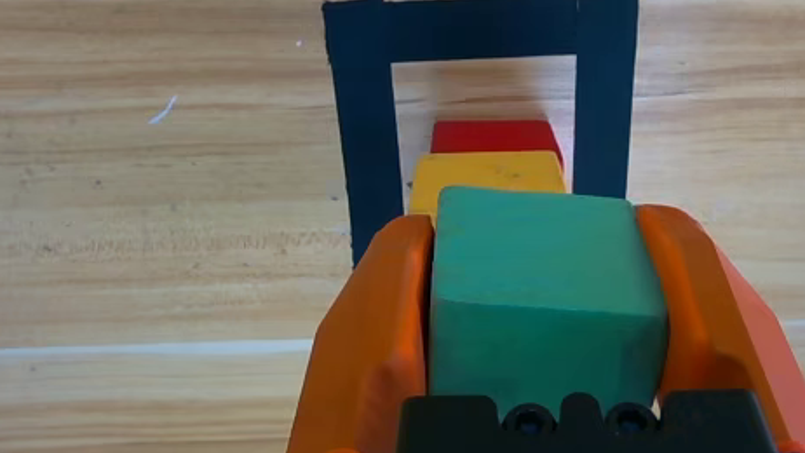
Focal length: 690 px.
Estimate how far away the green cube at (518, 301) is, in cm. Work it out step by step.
True size ≈ 3.8 cm
Edge pixels: (431, 301), (664, 301)
Size in the image = 664 - 431 = 233 px
Distance from the camera = focal length · true size / size in the image = 690 · 3.8 / 233 = 11.3 cm
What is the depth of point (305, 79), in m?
0.23
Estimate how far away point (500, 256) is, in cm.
12.0
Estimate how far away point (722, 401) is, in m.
0.08
